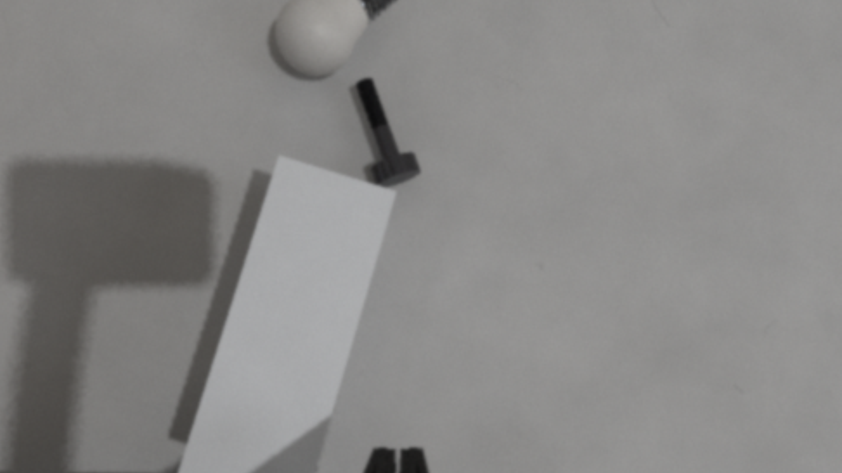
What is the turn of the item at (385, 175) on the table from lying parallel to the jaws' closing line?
70 degrees.

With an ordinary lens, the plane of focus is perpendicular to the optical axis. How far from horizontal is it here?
11 degrees.

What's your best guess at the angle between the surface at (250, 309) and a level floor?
0 degrees.

